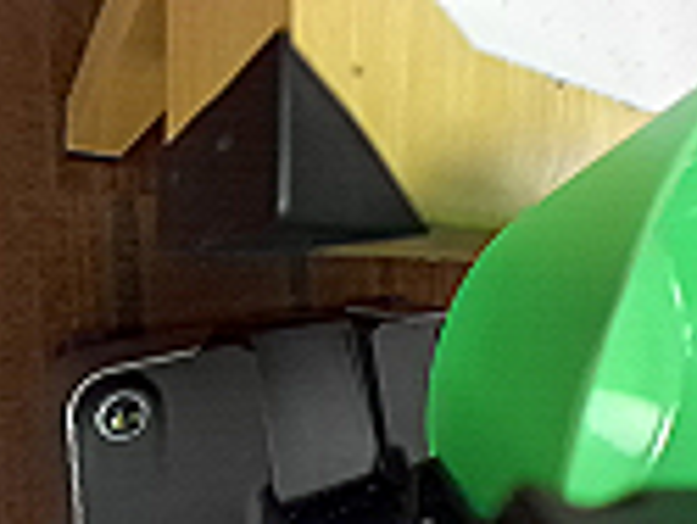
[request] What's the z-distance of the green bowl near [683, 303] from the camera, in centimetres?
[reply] Maybe 19.2 centimetres.
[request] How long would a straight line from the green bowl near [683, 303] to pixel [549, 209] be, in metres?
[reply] Approximately 0.088 metres.
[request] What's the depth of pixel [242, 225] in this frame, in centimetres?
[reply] Roughly 16.2 centimetres.
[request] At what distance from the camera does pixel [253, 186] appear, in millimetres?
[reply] The depth is 157 millimetres.
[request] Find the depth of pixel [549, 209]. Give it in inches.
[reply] It's roughly 5.9 inches from the lens.
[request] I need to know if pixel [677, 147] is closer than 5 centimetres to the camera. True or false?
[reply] false
